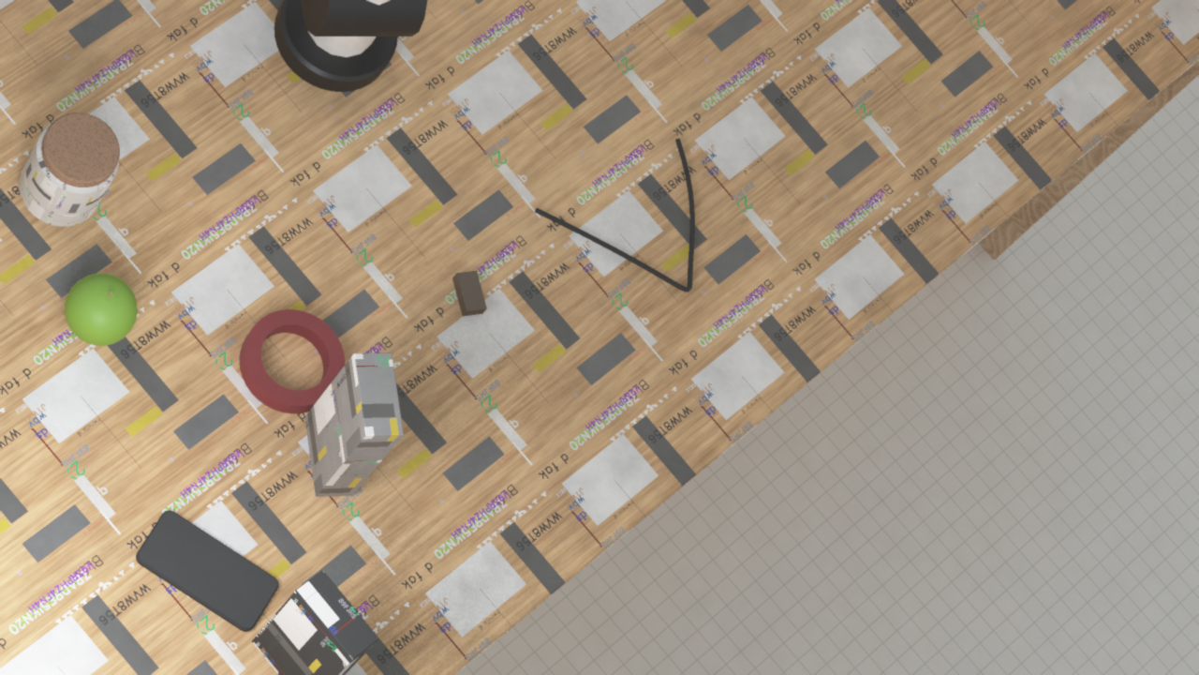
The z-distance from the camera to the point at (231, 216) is 4.18 m.
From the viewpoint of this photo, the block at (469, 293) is 4.22 m away.
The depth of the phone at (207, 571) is 4.00 m.
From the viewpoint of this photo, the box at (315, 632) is 3.87 m away.
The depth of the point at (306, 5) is 4.20 m.
